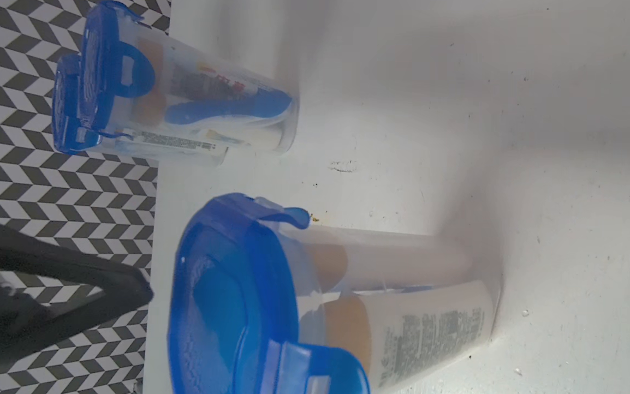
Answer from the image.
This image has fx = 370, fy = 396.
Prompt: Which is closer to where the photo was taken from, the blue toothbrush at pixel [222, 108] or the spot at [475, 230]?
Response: The spot at [475, 230]

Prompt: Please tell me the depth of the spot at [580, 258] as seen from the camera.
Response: 15.5 centimetres

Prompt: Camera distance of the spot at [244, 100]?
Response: 35.7 centimetres

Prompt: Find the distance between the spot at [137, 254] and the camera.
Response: 76.8 centimetres

